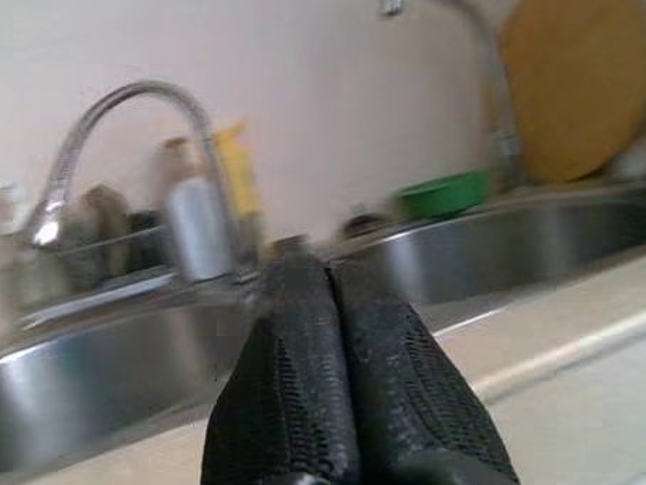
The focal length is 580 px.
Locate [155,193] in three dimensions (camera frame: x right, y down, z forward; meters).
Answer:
(-0.227, -0.066, 0.760)

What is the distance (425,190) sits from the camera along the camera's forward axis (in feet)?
2.586

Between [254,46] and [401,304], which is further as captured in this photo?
[254,46]

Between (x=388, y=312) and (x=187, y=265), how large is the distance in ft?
2.227

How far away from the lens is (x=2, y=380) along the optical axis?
0.585m

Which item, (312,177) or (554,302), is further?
(312,177)

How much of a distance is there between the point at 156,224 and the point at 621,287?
0.543 metres

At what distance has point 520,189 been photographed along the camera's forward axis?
0.841 metres

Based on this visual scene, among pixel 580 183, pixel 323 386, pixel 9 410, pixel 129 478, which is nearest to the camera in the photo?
pixel 323 386

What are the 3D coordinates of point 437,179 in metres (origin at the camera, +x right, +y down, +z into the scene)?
(0.177, -0.098, 0.905)

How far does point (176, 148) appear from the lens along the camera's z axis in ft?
2.385

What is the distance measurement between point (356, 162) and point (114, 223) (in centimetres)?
36.7

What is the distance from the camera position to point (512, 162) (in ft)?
2.750

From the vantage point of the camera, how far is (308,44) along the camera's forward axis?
830mm

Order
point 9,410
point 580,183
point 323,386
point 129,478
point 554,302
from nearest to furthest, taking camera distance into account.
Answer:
point 323,386, point 129,478, point 554,302, point 9,410, point 580,183

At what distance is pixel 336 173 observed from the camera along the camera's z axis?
2.790 feet

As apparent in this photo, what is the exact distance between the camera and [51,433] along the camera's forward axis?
599 mm

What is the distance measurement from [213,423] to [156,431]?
0.823 ft

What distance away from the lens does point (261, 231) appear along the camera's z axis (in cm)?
78.9

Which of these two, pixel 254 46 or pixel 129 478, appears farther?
pixel 254 46

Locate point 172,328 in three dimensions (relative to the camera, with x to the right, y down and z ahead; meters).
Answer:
(-0.173, 0.098, 0.650)

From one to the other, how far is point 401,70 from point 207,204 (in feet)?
1.230

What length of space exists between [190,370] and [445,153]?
516 mm
